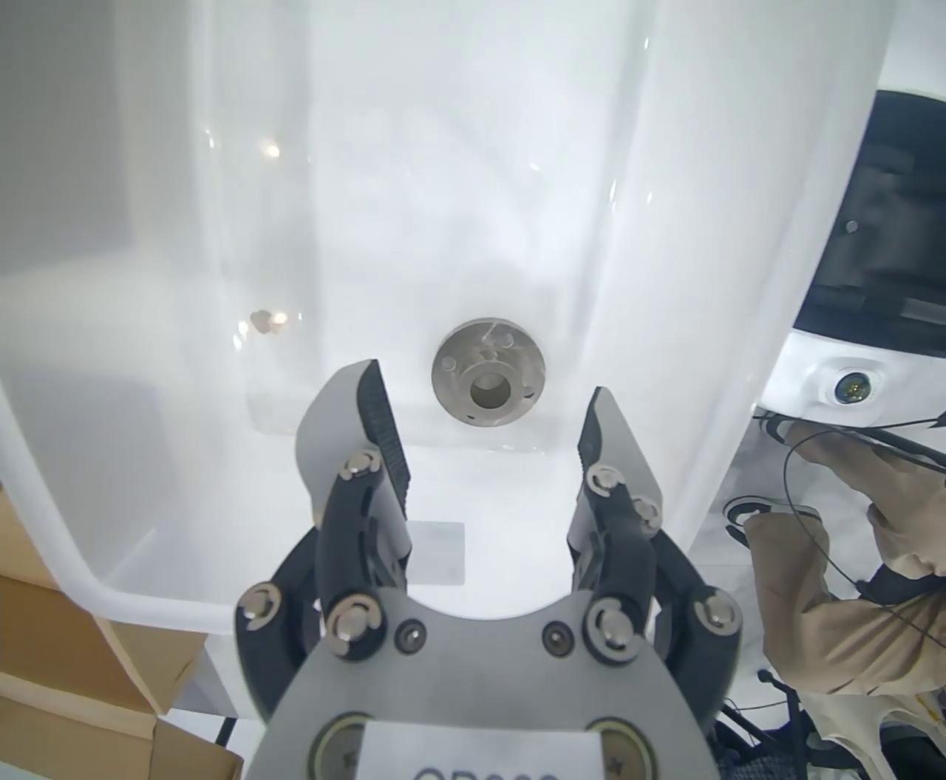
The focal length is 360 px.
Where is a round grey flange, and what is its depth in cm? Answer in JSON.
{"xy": [488, 374], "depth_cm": 15.8}
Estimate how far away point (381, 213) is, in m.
0.142
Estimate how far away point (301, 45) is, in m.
0.116
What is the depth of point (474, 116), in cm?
12.8
